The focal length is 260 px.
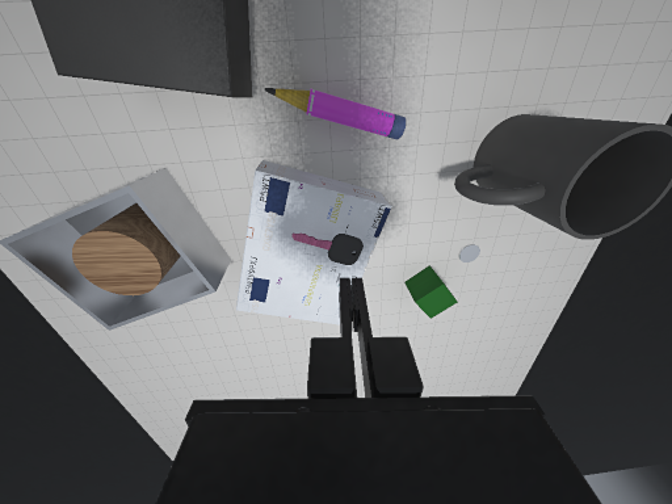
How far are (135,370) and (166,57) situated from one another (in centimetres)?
34.8

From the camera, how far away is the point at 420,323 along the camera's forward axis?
31.8cm

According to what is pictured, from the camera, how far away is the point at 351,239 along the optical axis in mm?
204

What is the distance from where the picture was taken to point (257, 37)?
0.17m

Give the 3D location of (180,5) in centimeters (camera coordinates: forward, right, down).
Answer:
(11.3, -6.9, -10.9)

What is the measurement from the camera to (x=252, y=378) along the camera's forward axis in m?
0.34

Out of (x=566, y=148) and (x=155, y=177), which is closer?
(x=566, y=148)

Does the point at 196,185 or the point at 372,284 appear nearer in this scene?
the point at 196,185

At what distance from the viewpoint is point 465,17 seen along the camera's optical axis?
0.556ft

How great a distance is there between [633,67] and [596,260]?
178.1 centimetres

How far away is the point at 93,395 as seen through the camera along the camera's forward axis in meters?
1.64

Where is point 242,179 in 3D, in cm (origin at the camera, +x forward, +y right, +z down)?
(20.9, -7.7, -6.0)

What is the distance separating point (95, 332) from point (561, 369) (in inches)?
109.84

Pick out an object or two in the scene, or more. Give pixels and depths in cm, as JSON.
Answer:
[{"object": "tray", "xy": [166, 214], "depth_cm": 18.1}, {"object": "marker", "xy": [343, 112], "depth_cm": 17.7}, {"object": "box", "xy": [299, 265], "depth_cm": 21.6}, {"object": "mug", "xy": [562, 160], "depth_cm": 14.5}, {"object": "cylinder", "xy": [125, 253], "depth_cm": 16.9}, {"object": "key", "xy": [336, 247], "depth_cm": 20.7}]

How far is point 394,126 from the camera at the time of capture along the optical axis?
0.18 metres

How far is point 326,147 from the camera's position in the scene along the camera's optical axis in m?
0.20

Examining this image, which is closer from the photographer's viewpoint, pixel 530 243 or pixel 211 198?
pixel 211 198

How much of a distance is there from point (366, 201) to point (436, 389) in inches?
13.88
